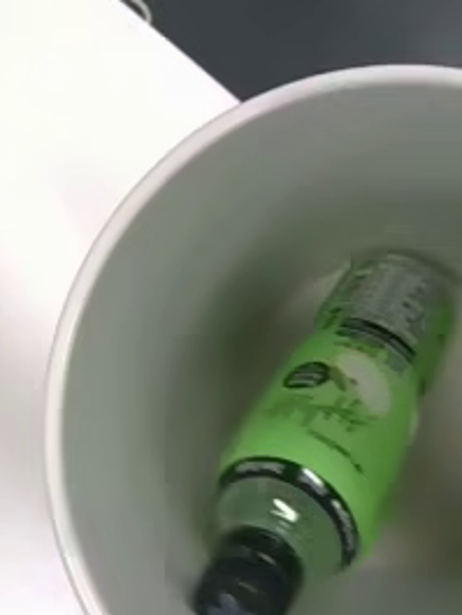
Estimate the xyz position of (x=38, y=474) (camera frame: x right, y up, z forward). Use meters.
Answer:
(-0.103, -0.088, 0.510)

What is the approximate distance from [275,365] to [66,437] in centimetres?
22.0

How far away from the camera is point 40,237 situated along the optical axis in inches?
20.63

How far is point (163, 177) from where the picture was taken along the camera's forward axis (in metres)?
0.28

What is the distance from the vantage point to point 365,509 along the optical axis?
1.072ft

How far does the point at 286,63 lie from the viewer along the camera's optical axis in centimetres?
127.2

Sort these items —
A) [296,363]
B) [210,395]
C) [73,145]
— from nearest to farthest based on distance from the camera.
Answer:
[296,363] < [210,395] < [73,145]

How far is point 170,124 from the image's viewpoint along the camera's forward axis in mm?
520

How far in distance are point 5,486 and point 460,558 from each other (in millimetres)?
241

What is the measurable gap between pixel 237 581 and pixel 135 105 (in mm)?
307

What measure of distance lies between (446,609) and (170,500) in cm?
13.0

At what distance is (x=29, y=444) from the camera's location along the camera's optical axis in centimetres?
51.2

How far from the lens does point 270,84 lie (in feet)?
4.17

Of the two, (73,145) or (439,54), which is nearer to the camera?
(73,145)

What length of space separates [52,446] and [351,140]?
0.456ft

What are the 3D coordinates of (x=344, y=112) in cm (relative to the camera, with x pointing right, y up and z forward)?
(3.6, 6.3, 28.6)

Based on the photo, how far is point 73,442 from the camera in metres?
0.28

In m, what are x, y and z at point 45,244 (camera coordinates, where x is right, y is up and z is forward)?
(-0.105, 0.037, 0.523)

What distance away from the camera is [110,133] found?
524mm

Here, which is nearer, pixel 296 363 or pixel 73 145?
pixel 296 363

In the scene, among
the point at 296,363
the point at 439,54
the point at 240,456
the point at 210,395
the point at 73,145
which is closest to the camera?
the point at 240,456

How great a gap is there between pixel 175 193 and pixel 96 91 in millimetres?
265
